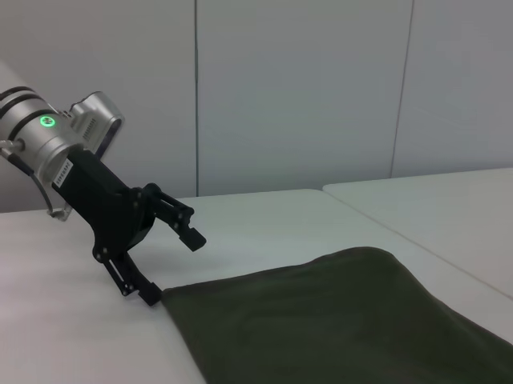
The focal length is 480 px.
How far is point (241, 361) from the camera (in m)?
0.377
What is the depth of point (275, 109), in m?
0.846
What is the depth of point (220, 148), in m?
0.836
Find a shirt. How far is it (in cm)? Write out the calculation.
Location: (336, 320)
Edge pixels: (170, 315), (462, 315)
Apparent size = 462 - 170 = 292 px
Actual size: about 26.9 cm
Distance = focal length * actual size / apparent size = 480 * 26.9 / 292 = 44.2 cm
